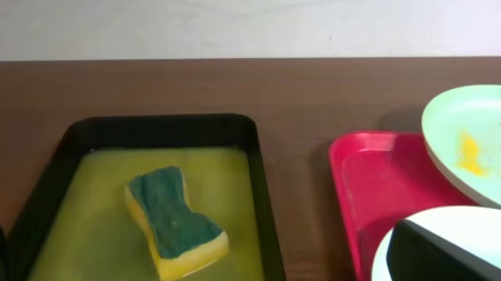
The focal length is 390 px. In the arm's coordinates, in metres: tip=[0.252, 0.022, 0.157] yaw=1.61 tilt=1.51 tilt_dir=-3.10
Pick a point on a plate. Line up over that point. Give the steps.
Plate: at (500, 129)
Spot straight below the gripper: below the image
Gap right in the image ≈ 0.302 m
Gap up in the image ≈ 0.262 m
Image right, in the arm's axes = (cos(yaw), sin(yaw)) = (cos(1.61), sin(1.61)) = (-0.039, 0.999)
Image up, in the arm's axes = (-sin(yaw), cos(yaw)) = (-0.999, -0.039)
Move = gap right × image right + gap up × image up = 0.302 × (-0.039, 0.999) + 0.262 × (-0.999, -0.039) = (-0.274, 0.291) m
Target = tip + move = (0.252, 0.022) + (-0.274, 0.291) = (-0.022, 0.313) m
Distance to move = √((-0.274)² + 0.291²) = 0.400 m
Lined up before the move (within 0.02 m)? 0.400 ≥ 0.02, so no
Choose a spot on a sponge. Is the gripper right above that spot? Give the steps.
Sponge: at (189, 243)
Spot straight below the gripper: below the image
Gap right in the image ≈ -0.013 m
Gap up in the image ≈ 0.122 m
Image right, in the arm's axes = (cos(yaw), sin(yaw)) = (cos(1.61), sin(1.61)) = (-0.039, 0.999)
Image up, in the arm's axes = (-sin(yaw), cos(yaw)) = (-0.999, -0.039)
Move = gap right × image right + gap up × image up = -0.013 × (-0.039, 0.999) + 0.122 × (-0.999, -0.039) = (-0.121, -0.018) m
Target = tip + move = (0.252, 0.022) + (-0.121, -0.018) = (0.131, 0.004) m
Distance to move = √((-0.121)² + (-0.018)²) = 0.122 m
Lined up (within 0.02 m)? 0.122 ≥ 0.02, so no
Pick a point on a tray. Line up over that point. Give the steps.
Tray: at (392, 184)
Spot straight below the gripper: below the image
Gap right in the image ≈ 0.169 m
Gap up in the image ≈ 0.205 m
Image right, in the arm's axes = (cos(yaw), sin(yaw)) = (cos(1.61), sin(1.61)) = (-0.039, 0.999)
Image up, in the arm's axes = (-sin(yaw), cos(yaw)) = (-0.999, -0.039)
Move = gap right × image right + gap up × image up = 0.169 × (-0.039, 0.999) + 0.205 × (-0.999, -0.039) = (-0.211, 0.161) m
Target = tip + move = (0.252, 0.022) + (-0.211, 0.161) = (0.041, 0.183) m
Distance to move = √((-0.211)² + 0.161²) = 0.265 m
Lined up before the move (within 0.02 m)? 0.265 ≥ 0.02, so no
